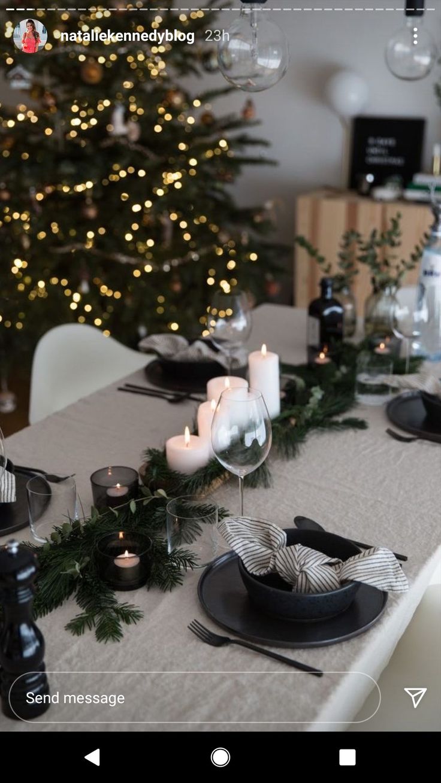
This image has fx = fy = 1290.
<question>How far off is the black fork near <227, 640> from whoever took this picture, in metres? A rough figure will do. Reply in plain English.</question>
<answer>Estimated at 1.8 metres.</answer>
<question>How far off is point <233, 316> from whoever took this picture, in metres? A rough figure will do. Reply in plain English.</question>
<answer>Estimated at 2.7 metres.</answer>
<question>How far off is the evergreen garland near <160, 482> from whoever took this picture, in metres? A rough figure will do. Reply in plain English.</question>
<answer>Estimated at 2.2 metres.</answer>
<question>How far off is the black dinner plate near <272, 628> from whoever took this picture, in metres? A rough figure will do. Reply in plain English.</question>
<answer>Estimated at 1.8 metres.</answer>
<question>How far off is the striped napkin near <307, 561> from whoever took this picture, in metres? A rough figure will do. Reply in plain English.</question>
<answer>Estimated at 1.9 metres.</answer>
